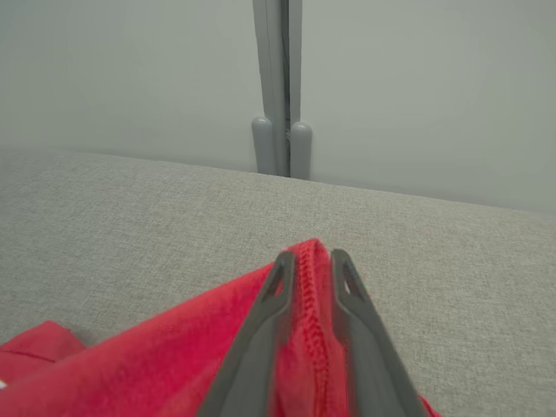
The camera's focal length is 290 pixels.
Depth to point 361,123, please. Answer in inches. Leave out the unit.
19.6
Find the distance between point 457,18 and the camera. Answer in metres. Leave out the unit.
0.356
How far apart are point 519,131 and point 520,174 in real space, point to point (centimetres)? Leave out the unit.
9.3
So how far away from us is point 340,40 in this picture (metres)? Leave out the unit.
0.415
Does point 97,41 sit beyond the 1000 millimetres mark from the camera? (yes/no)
no
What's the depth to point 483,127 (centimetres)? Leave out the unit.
44.1
